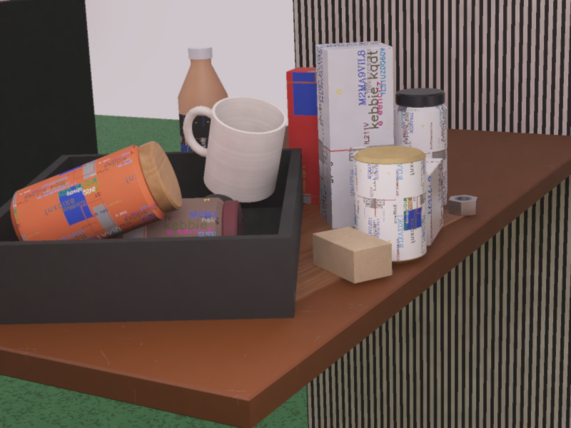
- the jar at pixel (x=99, y=197) z-depth: 96.7 cm
- the box at pixel (x=352, y=255) z-depth: 102.9 cm
- the can at pixel (x=392, y=198) z-depth: 106.9 cm
- the nut at pixel (x=463, y=205) z-depth: 125.8 cm
- the spot at (x=349, y=235) z-depth: 107.9 cm
